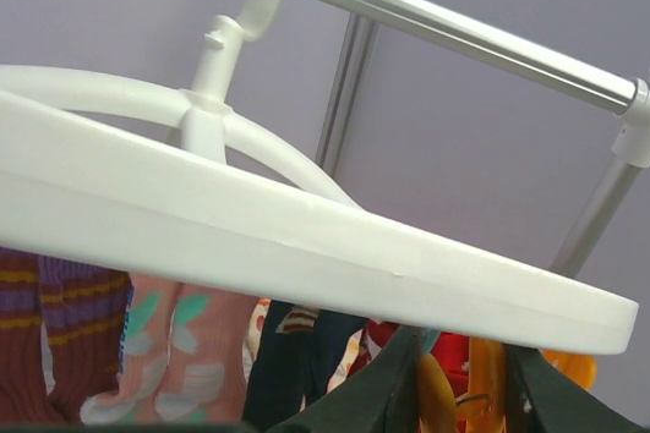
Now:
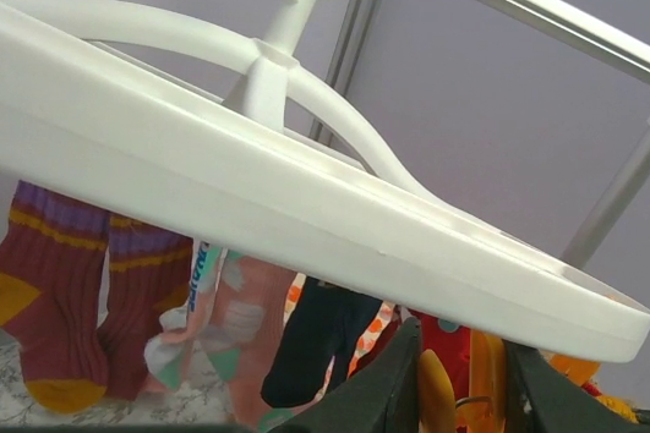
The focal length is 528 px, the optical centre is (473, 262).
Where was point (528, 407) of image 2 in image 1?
on the gripper
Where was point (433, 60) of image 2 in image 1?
[430, 86]
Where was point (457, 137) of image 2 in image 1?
[456, 162]
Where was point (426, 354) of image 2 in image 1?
on the gripper
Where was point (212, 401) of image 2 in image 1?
out of view
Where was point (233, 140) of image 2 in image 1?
moved
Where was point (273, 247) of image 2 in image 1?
moved
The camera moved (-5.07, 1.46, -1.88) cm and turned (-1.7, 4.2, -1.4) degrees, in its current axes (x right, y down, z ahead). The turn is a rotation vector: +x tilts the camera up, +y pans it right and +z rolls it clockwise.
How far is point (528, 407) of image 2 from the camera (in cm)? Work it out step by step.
In image 1: it moves with the camera, so can't triangulate
Depth by eye ≈ 8.7 cm
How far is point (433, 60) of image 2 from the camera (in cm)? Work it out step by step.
In image 1: (430, 86)
Lens distortion: small
With the camera's turn undone = (430, 86) rotated by (1.7, -4.2, 1.4) degrees = (395, 65)
Parallax in x = 395 - 433 = -38 px
Pixels from centre = 395 - 473 = -78 px
Depth = (focal length × move right - pixels from centre × move ahead) / parallax = (528 × (-5.07) - (-78) × (-1.88)) / (-38) = (-2676.96 - 146.64) / (-38) = -2823.6 / (-38) = 74.3 cm
